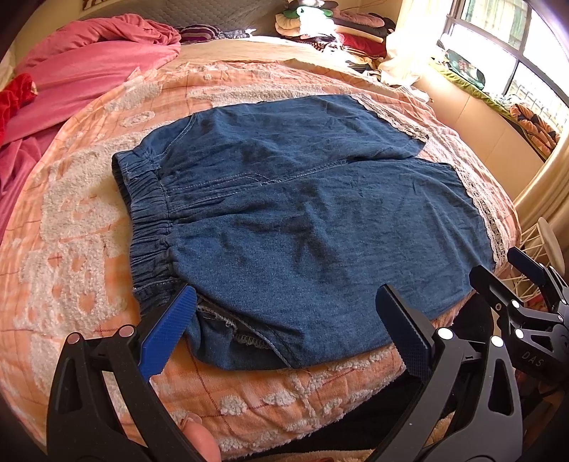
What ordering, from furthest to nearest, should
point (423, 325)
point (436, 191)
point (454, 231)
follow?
point (436, 191), point (454, 231), point (423, 325)

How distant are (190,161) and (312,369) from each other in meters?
0.229

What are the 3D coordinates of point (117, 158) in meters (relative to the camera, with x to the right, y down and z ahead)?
(-0.182, -0.075, 0.181)

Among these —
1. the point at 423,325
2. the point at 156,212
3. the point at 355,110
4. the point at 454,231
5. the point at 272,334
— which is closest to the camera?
the point at 423,325

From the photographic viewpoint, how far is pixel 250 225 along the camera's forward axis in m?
0.177

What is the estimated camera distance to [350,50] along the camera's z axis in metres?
1.307

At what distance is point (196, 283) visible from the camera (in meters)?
0.133

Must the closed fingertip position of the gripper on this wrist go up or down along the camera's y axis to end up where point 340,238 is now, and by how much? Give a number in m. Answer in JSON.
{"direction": "up", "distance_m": 0.025}

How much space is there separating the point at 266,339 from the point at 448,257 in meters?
0.220

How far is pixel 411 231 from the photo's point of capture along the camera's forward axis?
0.209m

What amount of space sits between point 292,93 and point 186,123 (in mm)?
229

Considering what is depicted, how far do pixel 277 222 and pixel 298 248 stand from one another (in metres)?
0.028

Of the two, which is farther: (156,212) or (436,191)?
(436,191)

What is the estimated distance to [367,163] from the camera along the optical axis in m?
0.253

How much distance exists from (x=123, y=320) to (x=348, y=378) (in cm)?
18.1

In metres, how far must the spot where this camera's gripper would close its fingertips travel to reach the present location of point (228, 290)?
0.038

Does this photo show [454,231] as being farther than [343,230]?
Yes

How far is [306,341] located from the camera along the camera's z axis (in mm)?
134

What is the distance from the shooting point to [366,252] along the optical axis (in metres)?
0.186

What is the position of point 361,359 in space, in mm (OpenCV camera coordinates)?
(62, 107, 146)

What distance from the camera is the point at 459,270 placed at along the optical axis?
19.7cm

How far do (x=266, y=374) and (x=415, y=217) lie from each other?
219mm

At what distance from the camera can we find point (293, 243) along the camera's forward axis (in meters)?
0.175

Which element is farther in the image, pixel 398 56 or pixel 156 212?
pixel 398 56

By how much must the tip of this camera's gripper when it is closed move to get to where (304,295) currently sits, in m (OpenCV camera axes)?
(0.015, 0.015, 0.023)

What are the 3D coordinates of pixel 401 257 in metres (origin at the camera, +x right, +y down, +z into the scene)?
(0.115, 0.029, 0.191)

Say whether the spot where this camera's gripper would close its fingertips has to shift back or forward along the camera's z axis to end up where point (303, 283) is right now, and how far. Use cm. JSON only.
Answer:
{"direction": "forward", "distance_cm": 2.9}
